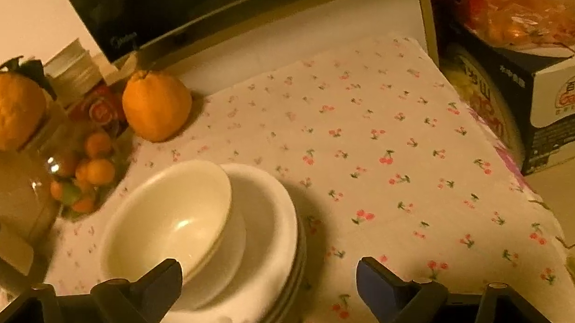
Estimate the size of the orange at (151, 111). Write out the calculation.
Physical size ≈ 9.1 cm
Edges: (141, 137), (168, 74)
Size in the image = sqrt((168 - 141)^2 + (137 - 74)^2) = 69 px
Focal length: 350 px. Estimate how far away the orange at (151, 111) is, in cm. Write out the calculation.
Depth = focal length * physical size / size in the image = 350 * 9.1 / 69 = 46.2 cm
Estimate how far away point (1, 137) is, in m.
0.319
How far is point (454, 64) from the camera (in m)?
0.654
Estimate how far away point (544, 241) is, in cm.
18.6
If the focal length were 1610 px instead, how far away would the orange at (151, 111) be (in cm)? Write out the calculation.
Depth = focal length * physical size / size in the image = 1610 * 9.1 / 69 = 212.3 cm
